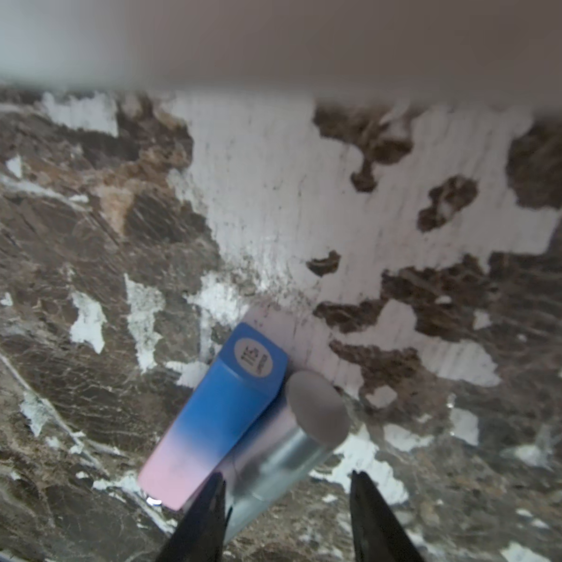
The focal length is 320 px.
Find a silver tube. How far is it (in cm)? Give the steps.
Location: (300, 428)
Endpoints: (246, 433), (296, 481)
Apparent size = sqrt((296 - 246)^2 + (481 - 433)^2) = 69 px
Physical size: about 1.9 cm
Distance = focal length * physical size / apparent size = 320 * 1.9 / 69 = 8.8 cm
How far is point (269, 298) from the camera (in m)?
0.097
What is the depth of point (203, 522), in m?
0.069
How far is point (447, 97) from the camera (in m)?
0.068
